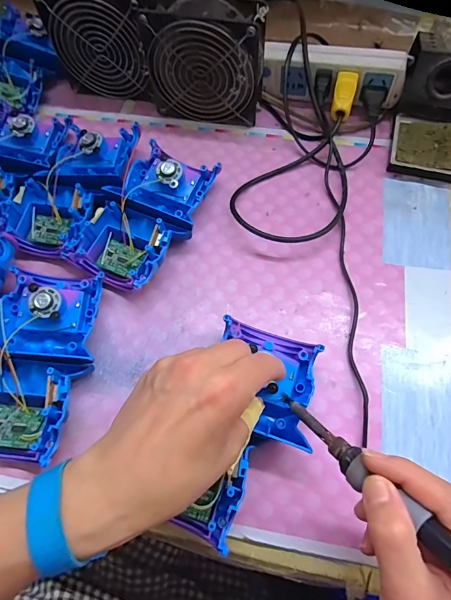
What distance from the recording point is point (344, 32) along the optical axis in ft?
1.70

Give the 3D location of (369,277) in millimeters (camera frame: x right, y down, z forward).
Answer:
(135, -21, 373)

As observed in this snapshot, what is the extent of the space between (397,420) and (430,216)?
208mm

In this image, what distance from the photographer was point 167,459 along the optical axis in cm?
20.2

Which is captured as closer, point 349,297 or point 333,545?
point 333,545

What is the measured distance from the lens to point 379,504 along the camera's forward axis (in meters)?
0.21

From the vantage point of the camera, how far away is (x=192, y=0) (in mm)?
379

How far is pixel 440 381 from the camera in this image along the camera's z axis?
32.8 centimetres

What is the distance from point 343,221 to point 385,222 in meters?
0.04

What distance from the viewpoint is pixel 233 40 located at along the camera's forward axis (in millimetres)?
376

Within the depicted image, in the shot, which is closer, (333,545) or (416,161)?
(333,545)

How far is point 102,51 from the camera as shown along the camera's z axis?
43.8cm

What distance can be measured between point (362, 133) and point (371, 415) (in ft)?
1.03

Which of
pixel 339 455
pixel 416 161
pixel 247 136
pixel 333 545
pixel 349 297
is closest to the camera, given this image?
pixel 339 455

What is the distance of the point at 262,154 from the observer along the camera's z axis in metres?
0.44

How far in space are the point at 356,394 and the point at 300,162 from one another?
25.2cm

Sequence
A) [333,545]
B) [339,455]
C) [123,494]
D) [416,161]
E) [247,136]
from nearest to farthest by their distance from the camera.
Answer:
1. [123,494]
2. [339,455]
3. [333,545]
4. [416,161]
5. [247,136]

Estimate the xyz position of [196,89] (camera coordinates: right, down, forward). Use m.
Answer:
(-0.032, -0.231, 0.429)

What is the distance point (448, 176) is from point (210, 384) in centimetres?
36.1

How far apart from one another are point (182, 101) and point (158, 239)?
196 mm

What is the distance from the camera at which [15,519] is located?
0.21 m

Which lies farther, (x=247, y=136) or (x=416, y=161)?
(x=247, y=136)

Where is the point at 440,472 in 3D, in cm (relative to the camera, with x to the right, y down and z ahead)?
(16.2, 13.0, 30.1)
